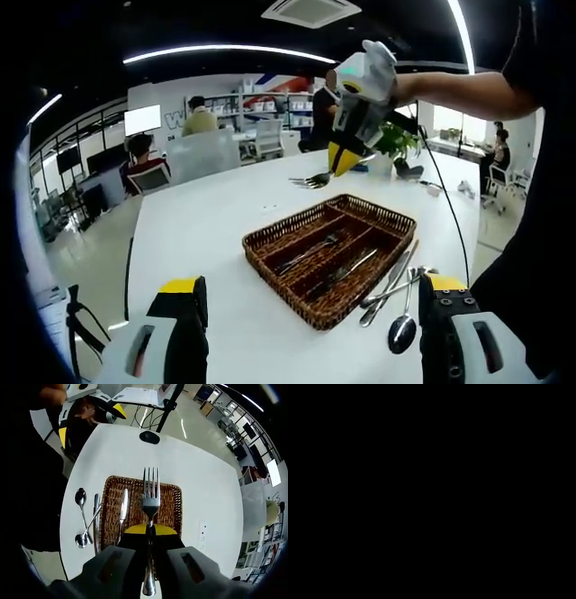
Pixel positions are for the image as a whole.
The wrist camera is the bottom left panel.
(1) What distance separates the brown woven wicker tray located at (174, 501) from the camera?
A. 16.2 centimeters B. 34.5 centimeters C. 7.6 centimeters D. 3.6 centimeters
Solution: B
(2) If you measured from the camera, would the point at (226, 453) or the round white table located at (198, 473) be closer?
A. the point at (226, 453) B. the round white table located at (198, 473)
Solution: B
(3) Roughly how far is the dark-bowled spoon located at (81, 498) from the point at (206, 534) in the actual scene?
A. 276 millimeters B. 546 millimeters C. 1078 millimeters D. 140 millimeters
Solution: B
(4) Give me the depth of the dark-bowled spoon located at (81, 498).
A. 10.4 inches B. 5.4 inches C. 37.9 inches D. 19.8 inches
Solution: A
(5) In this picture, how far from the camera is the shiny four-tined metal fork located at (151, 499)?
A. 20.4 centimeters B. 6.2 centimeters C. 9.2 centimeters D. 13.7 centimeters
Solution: D
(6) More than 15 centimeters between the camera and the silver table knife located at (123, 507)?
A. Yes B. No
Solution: A
